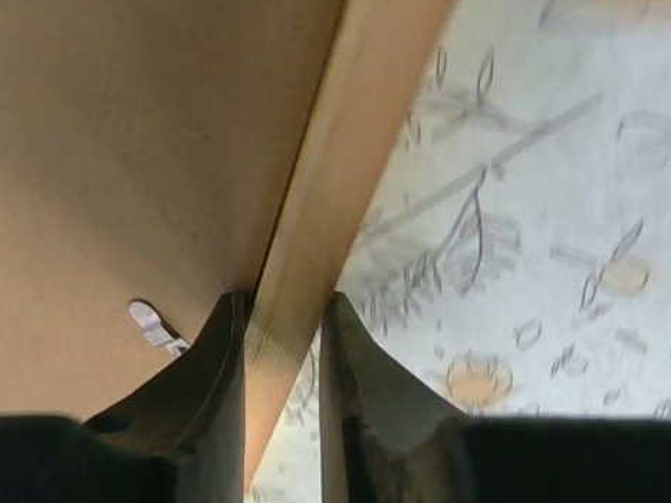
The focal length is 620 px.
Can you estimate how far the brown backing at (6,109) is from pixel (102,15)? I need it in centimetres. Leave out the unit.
4

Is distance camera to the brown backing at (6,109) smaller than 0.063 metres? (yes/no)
No.

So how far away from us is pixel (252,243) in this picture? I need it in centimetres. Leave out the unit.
14

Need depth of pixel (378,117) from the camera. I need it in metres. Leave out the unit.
0.12

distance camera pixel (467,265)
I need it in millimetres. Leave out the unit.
141

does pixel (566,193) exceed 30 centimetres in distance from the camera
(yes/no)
No.

